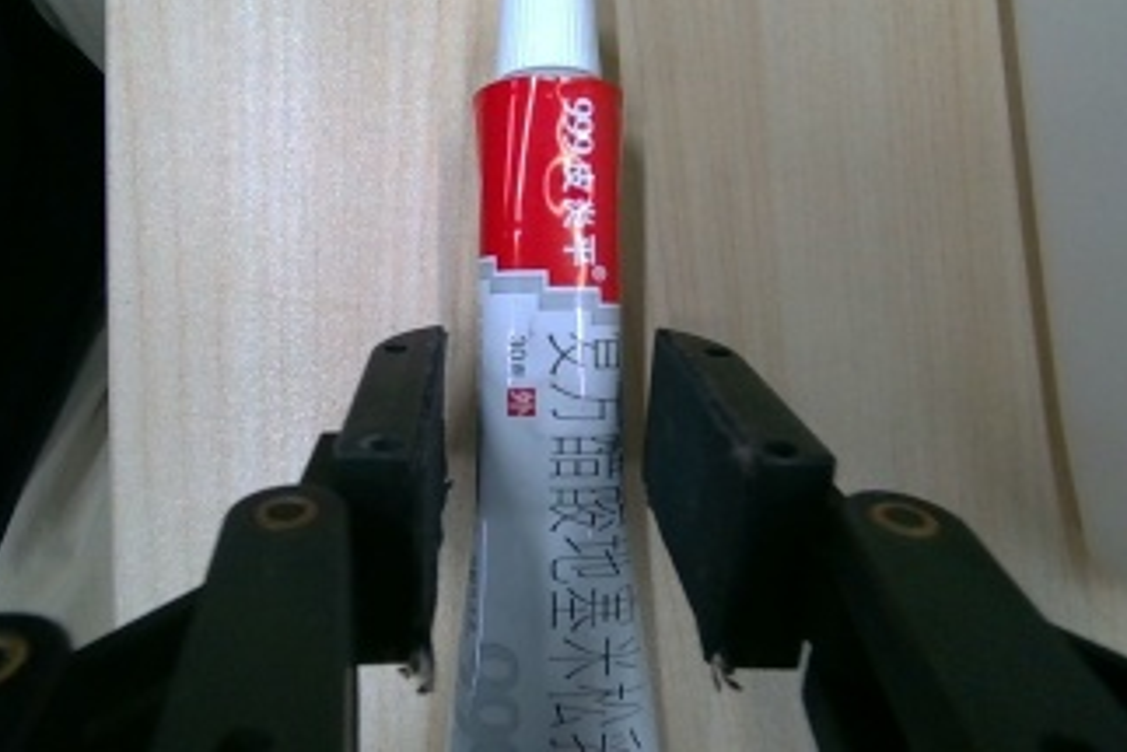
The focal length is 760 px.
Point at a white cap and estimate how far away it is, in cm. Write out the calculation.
Pixel: (547, 33)
Opposite edges: (502, 17), (593, 17)
Apparent span = 593 - 502 = 91 px
Real span ≈ 1.3 cm
Depth = focal length × real span / apparent span = 760 × 1.3 / 91 = 10.9 cm
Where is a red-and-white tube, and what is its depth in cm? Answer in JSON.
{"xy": [551, 669], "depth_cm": 10.1}
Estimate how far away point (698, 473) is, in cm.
7.9
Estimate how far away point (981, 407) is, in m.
0.115
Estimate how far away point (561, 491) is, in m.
0.101
